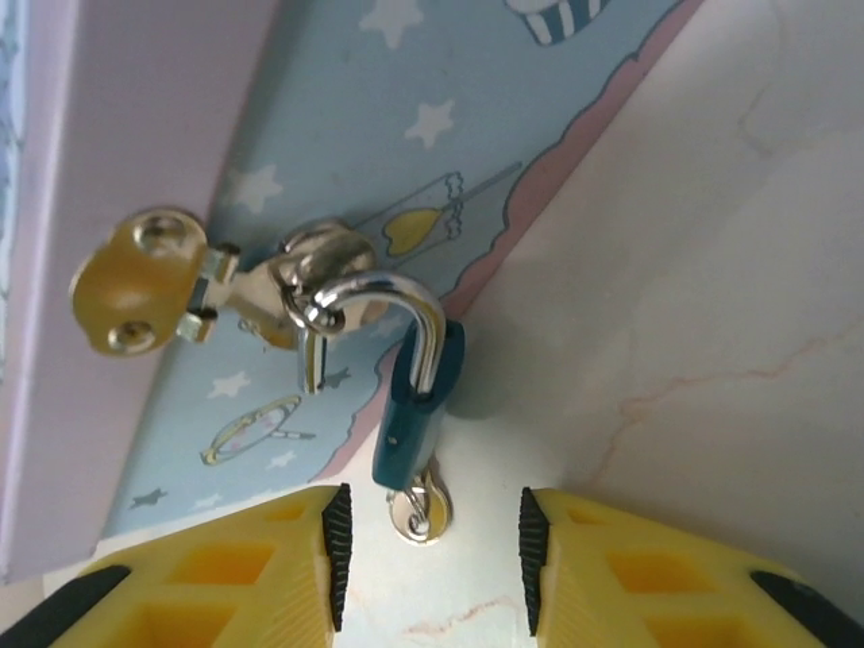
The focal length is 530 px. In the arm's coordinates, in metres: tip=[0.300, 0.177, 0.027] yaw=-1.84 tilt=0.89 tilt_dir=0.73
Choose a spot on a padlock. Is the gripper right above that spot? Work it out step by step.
Padlock: at (409, 419)
Where the gripper would land: (499, 490)
Offset right in the picture ≈ -0.007 m
Offset up in the picture ≈ 0.017 m
Picture right, in the arm's axes = (cos(yaw), sin(yaw)) = (cos(-1.84), sin(-1.84)) = (-0.266, -0.964)
Picture up, in the arm's axes = (-sin(yaw), cos(yaw)) = (0.964, -0.266)
Move = offset right · picture right + offset up · picture up = -0.007 · (-0.266, -0.964) + 0.017 · (0.964, -0.266) = (0.018, 0.002) m
Goal = tip + move = (0.300, 0.177) + (0.018, 0.002) = (0.318, 0.179) m
Distance to move = √(0.018² + 0.002²) = 0.018 m
Lined up (within 0.02 m)? 0.018 < 0.02, so yes
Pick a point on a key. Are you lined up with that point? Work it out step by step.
Key: at (423, 509)
Where the gripper would land: (499, 490)
Offset right in the picture ≈ -0.021 m
Offset up in the picture ≈ -0.009 m
Picture right, in the arm's axes = (cos(yaw), sin(yaw)) = (cos(-1.84), sin(-1.84)) = (-0.266, -0.964)
Picture up, in the arm's axes = (-sin(yaw), cos(yaw)) = (0.964, -0.266)
Move = offset right · picture right + offset up · picture up = -0.021 · (-0.266, -0.964) + (-0.009) · (0.964, -0.266) = (-0.003, 0.023) m
Goal = tip + move = (0.300, 0.177) + (-0.003, 0.023) = (0.297, 0.200) m
Distance to move = √((-0.003)² + 0.023²) = 0.023 m
Lined up (within 0.02 m)? 0.023 ≥ 0.02, so no
